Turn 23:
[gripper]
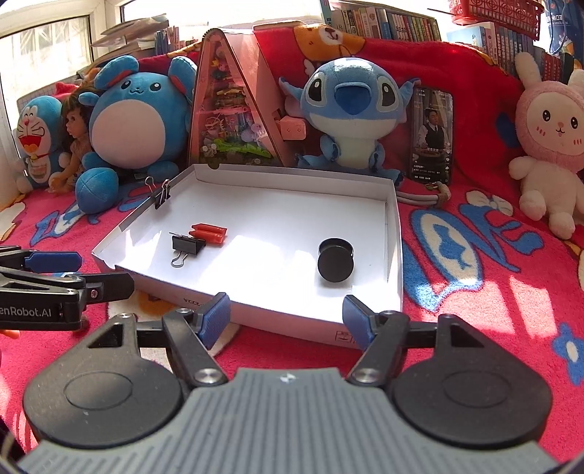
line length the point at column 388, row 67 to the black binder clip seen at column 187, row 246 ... 41 cm
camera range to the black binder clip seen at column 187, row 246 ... 27 cm
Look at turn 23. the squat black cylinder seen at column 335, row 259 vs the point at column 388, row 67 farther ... the point at column 388, row 67
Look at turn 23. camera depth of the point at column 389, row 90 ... 31 cm
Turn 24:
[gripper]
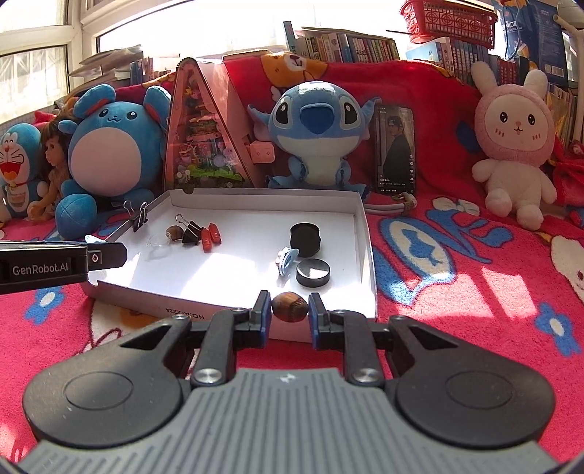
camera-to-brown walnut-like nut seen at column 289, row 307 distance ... 14 cm
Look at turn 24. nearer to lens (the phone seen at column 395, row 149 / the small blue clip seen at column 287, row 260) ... the small blue clip
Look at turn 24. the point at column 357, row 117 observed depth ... 37 cm
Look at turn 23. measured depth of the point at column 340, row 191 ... 36 cm
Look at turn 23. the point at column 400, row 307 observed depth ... 18 cm
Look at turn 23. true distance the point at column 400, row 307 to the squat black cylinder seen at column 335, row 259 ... 8 cm
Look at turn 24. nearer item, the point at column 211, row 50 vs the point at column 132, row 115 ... the point at column 132, row 115
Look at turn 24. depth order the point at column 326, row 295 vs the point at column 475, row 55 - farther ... the point at column 475, row 55
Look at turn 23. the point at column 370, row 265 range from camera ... 26 cm
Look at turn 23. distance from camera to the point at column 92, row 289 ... 14 cm
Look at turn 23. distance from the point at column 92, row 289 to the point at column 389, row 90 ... 39 cm
